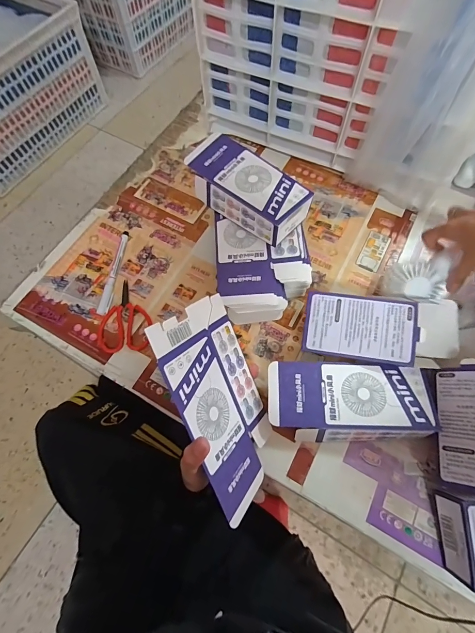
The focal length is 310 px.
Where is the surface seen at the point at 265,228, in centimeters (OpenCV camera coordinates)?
(3.8, -12.0, 42.4)

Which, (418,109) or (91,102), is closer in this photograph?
(418,109)

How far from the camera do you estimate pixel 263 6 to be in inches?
15.80

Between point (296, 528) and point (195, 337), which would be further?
point (296, 528)

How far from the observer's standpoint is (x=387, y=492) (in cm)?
36.9

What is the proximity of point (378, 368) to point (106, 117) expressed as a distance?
199.7cm

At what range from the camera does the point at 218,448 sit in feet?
1.039

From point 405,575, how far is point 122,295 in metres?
1.111

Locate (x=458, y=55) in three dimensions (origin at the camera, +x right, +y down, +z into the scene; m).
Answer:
(0.222, -0.263, 0.310)

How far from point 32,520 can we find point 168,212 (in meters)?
1.077

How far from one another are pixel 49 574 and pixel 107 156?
1.835 metres

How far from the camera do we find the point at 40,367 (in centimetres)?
115.3

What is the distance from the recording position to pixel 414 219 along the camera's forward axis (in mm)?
521

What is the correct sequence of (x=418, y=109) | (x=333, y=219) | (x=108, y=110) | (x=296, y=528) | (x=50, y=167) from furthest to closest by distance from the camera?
(x=108, y=110), (x=50, y=167), (x=296, y=528), (x=333, y=219), (x=418, y=109)

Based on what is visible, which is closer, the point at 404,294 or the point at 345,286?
the point at 404,294

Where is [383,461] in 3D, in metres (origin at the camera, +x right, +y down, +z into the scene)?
(0.181, 0.179, 0.382)

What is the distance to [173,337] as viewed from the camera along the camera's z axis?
0.295 m

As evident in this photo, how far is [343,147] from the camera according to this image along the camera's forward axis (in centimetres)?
50.3

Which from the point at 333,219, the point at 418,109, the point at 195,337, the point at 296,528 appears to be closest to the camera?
the point at 195,337

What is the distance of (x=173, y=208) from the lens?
21.03 inches

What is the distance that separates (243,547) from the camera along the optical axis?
1.353ft

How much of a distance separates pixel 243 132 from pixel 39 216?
1.243m

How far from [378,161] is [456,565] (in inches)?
19.76
